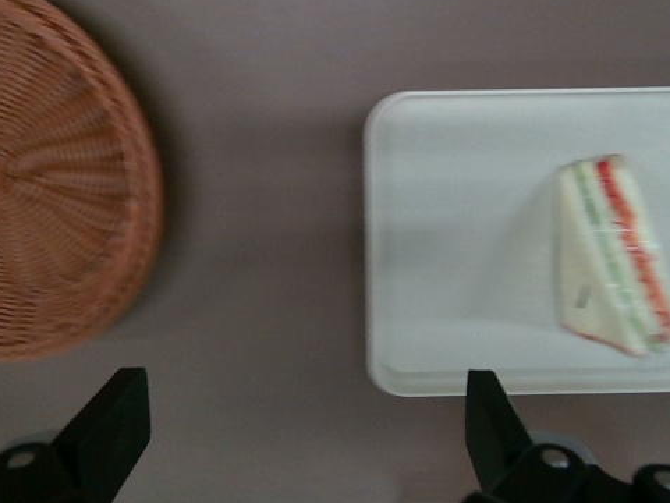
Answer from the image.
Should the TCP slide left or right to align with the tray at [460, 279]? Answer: Right.
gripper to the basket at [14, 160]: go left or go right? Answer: Left.
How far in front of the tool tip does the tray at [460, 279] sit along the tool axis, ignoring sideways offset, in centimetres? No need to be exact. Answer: 28 cm.
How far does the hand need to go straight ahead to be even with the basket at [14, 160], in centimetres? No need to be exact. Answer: 26 cm.
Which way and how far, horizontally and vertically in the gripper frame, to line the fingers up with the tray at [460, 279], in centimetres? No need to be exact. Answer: Right: 10 cm / down: 6 cm.
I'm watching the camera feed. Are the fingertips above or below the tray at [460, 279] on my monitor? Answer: Below.
